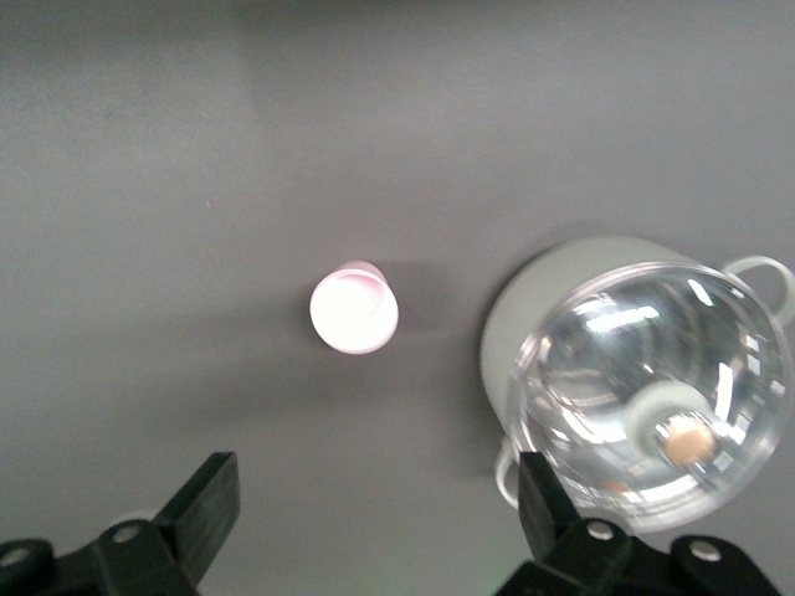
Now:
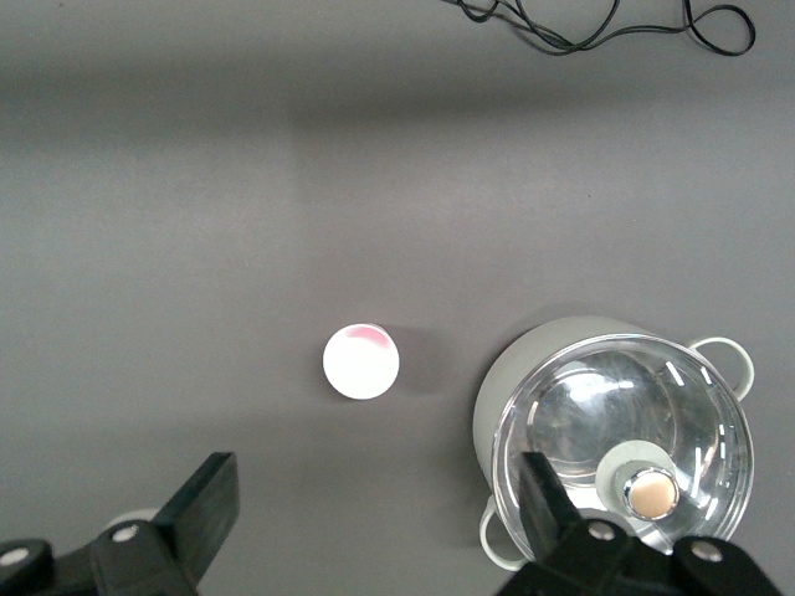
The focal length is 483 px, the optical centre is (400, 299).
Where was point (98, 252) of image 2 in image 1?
[27, 204]
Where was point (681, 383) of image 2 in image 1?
[710, 304]
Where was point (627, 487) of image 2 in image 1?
[657, 432]
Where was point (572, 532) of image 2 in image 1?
on the gripper
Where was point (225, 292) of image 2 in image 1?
[187, 239]
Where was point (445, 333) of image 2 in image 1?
[444, 265]
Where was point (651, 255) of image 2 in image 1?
[676, 157]
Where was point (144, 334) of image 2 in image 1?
[103, 294]
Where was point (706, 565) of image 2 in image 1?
on the gripper
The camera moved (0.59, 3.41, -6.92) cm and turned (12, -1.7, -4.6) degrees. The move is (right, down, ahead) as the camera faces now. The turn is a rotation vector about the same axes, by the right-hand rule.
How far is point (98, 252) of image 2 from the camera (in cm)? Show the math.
In image 1: (27, 204)
Lens distortion: small
Without the rotation = (27, 204) rotated by (-12, 1.7, 4.6) degrees = (62, 280)
Parallax in x = 62 − 98 = -36 px
Pixels from centre = 62 − 400 = -338 px
Depth = (focal length × move right − pixels from centre × move ahead) ÷ parallax = (483 × 0.59 − (-338) × (-6.92)) ÷ (-36) = (284.97 − 2338.96) ÷ (-36) = -2053.99 ÷ (-36) = 57.1 cm
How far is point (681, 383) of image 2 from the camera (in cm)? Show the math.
In image 1: (710, 304)
Lens distortion: small
Without the rotation = (710, 304) rotated by (-12, 1.7, 4.6) degrees = (735, 435)
Parallax in x = 735 − 681 = 54 px
Pixels from centre = 735 − 400 = 335 px
Depth = (focal length × move right − pixels from centre × move ahead) ÷ parallax = (483 × 0.59 − 335 × (-6.92)) ÷ 54 = (284.97 − (-2318.2)) ÷ 54 = 2603.17 ÷ 54 = 48.2 cm
